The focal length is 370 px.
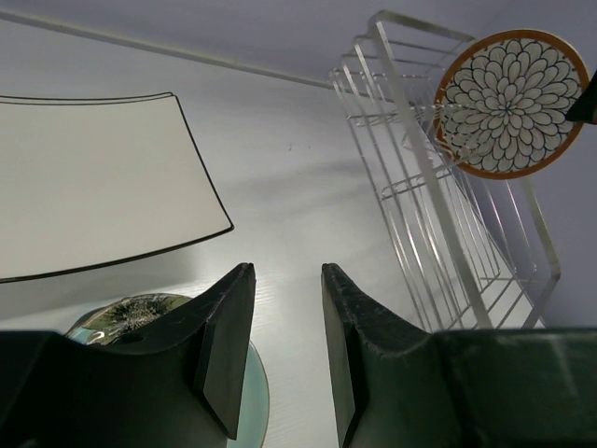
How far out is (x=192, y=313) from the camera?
0.299ft

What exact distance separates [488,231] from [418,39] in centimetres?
46.1

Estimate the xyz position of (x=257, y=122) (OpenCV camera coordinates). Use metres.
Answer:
(-0.074, -0.183, 0.628)

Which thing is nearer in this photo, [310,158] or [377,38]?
[377,38]

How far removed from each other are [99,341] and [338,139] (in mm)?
549

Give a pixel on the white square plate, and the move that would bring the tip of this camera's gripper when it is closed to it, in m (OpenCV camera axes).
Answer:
(93, 188), offset (-0.203, -0.058, 0.216)

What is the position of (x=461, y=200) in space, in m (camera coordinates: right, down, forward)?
(0.368, -0.067, 0.836)

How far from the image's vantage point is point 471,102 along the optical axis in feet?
1.773

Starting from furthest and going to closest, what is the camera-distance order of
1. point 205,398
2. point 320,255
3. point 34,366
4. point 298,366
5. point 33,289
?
point 320,255, point 298,366, point 33,289, point 205,398, point 34,366

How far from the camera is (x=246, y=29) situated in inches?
25.66

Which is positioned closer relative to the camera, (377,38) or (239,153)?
(377,38)

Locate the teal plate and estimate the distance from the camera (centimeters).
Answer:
[256,412], 35.2 centimeters

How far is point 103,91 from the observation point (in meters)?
0.497

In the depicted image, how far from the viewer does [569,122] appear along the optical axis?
0.456 meters

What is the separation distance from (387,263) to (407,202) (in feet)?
0.591

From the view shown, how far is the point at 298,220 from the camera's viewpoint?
549 millimetres

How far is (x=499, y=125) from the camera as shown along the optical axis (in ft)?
1.716

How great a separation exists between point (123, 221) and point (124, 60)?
32.9 centimetres

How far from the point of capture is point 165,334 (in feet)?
0.249
